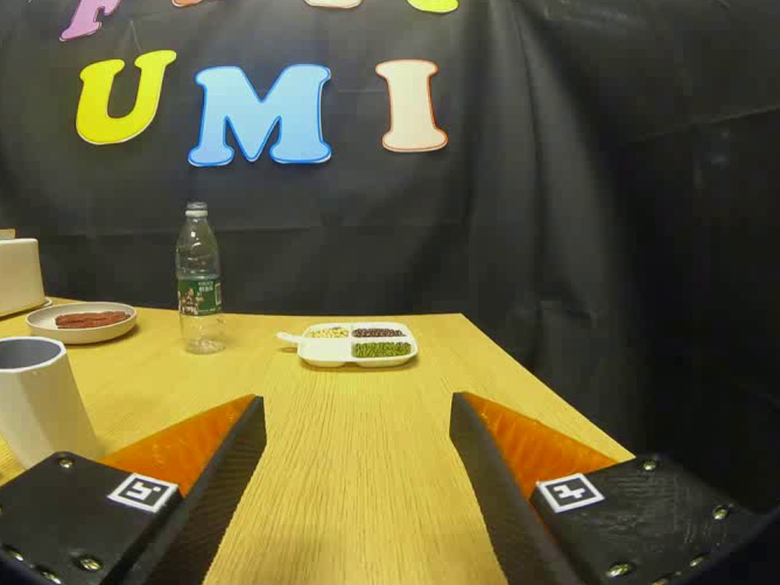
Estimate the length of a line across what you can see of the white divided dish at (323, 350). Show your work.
Real size ~ 16.0 cm
Opposite edges: (295, 344), (416, 344)
Size in the image = 416 - 295 = 121 px
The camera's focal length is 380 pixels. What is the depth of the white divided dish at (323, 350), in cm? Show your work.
Distance = focal length * real size / size in the image = 380 * 16.0 / 121 = 50.2 cm
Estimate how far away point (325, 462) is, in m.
0.243
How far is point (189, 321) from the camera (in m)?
0.475
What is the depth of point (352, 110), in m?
0.852
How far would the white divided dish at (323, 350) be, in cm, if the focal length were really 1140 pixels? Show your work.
Distance = focal length * real size / size in the image = 1140 * 16.0 / 121 = 150.7 cm
